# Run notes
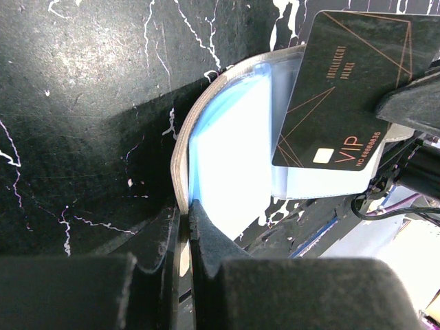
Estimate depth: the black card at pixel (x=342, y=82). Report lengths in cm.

14.2 cm

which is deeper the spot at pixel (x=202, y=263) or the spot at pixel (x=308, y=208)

the spot at pixel (x=308, y=208)

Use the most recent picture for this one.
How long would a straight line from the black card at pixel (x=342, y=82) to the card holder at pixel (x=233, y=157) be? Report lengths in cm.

6.0 cm

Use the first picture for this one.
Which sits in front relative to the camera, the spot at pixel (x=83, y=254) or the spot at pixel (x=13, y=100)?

the spot at pixel (x=13, y=100)

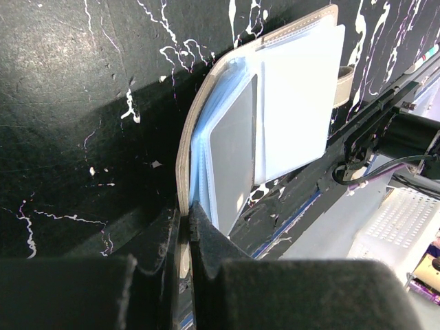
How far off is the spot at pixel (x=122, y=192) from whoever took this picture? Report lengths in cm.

13.9 cm

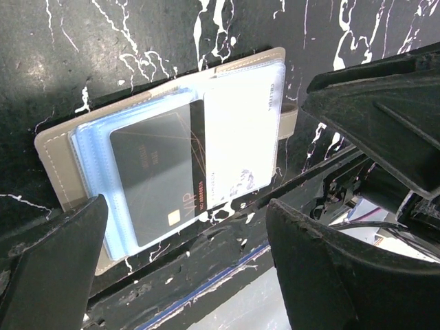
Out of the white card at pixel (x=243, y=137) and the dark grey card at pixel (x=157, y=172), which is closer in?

the dark grey card

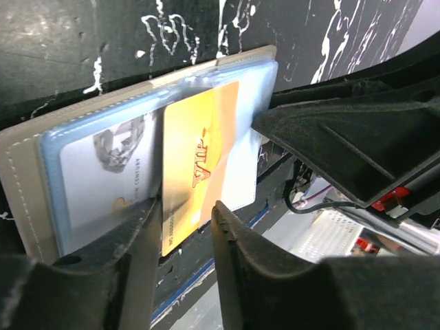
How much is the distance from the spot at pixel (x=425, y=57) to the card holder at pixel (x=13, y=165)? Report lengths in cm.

19.8 cm

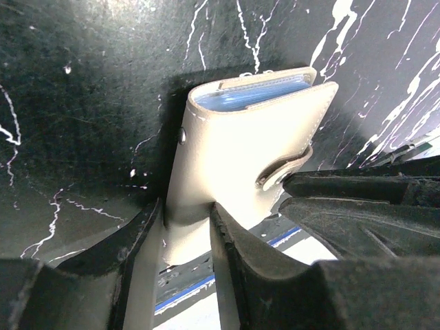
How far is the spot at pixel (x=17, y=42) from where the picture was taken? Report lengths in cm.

6.4 cm

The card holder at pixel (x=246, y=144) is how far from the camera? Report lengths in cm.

11.8 cm

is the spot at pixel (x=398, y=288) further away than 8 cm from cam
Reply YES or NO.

NO

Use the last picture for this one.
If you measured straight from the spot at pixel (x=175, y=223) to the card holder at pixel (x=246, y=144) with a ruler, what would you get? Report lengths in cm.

5.2 cm

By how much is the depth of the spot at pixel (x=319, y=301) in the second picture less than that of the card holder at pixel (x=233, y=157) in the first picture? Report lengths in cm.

11.5 cm

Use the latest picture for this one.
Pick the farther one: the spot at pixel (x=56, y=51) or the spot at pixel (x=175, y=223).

the spot at pixel (x=175, y=223)

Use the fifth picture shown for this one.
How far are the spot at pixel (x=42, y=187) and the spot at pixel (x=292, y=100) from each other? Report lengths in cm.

9.7 cm

